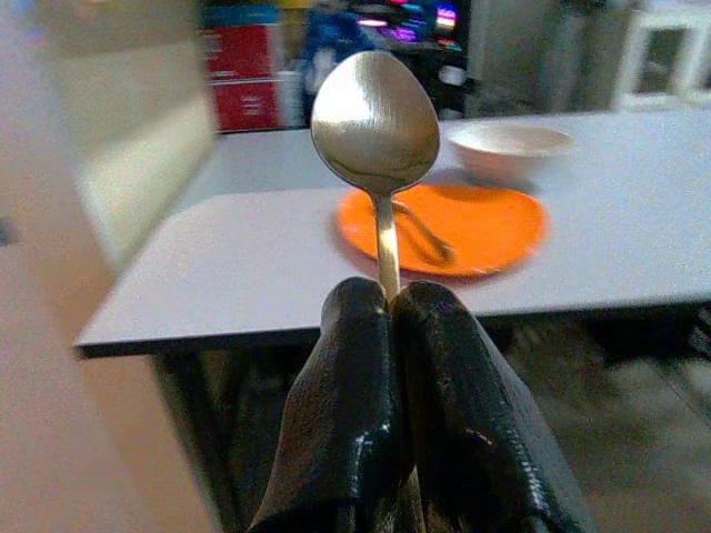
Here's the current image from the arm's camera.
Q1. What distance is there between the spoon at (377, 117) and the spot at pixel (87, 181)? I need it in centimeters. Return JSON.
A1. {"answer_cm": 41}

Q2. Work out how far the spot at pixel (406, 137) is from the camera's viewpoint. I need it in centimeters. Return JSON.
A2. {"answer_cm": 13}

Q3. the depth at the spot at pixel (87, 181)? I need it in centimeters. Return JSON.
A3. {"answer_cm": 44}

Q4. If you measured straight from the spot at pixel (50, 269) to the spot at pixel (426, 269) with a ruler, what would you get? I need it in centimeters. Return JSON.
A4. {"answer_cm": 39}

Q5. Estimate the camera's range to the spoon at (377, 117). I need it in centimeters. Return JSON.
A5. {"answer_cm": 14}

